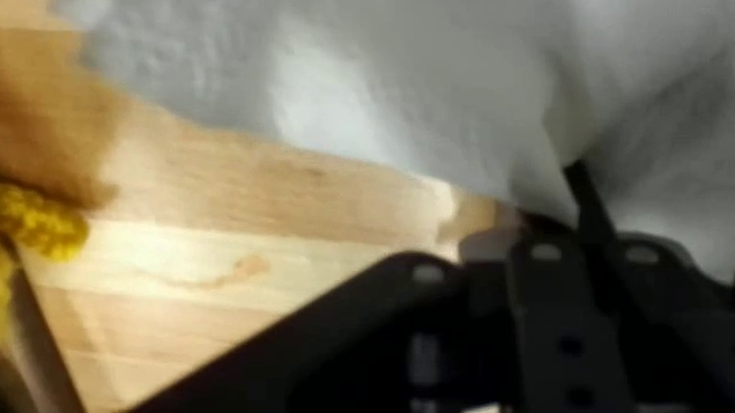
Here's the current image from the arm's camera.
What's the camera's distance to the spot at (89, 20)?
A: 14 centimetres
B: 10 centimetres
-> A
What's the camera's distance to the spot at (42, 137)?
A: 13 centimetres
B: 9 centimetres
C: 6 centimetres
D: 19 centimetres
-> D
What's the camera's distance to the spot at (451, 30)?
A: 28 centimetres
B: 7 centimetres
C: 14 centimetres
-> C
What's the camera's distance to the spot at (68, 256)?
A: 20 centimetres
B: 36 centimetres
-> A
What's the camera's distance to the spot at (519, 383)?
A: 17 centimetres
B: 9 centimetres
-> B
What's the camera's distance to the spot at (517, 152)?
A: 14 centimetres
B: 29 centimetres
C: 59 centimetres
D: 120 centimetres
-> A
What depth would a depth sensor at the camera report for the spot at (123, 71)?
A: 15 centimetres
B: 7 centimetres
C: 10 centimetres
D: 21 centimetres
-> A
